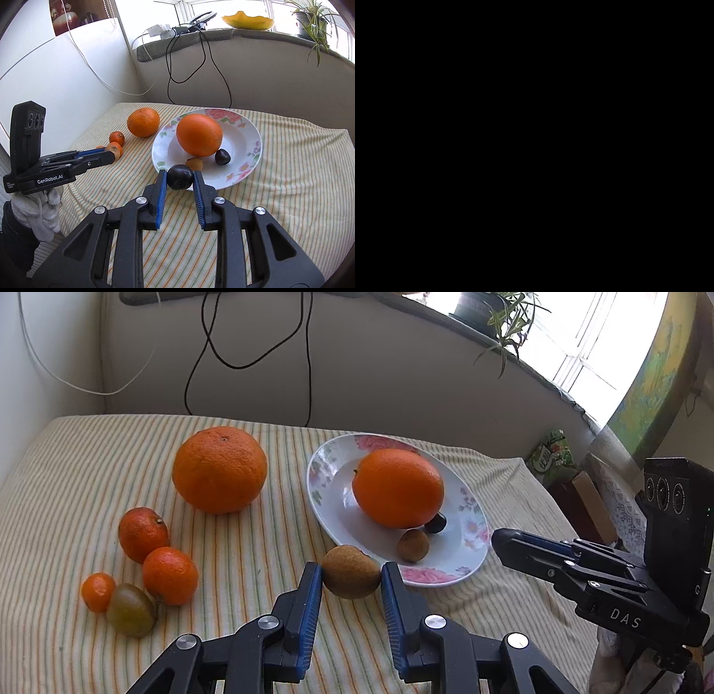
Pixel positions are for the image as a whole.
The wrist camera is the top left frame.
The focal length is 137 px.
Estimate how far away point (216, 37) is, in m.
0.329
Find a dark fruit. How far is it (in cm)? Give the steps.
Position in the image: (179, 176)
Opposite edges: (166, 177), (193, 177)
Size in the image = 193 - 166 = 27 px
True size: about 2.2 cm
Depth = focal length * true size / size in the image = 137 * 2.2 / 27 = 11.2 cm
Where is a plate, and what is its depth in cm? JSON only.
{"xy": [248, 131], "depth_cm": 20.6}
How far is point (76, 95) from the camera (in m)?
0.365
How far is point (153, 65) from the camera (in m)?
0.511
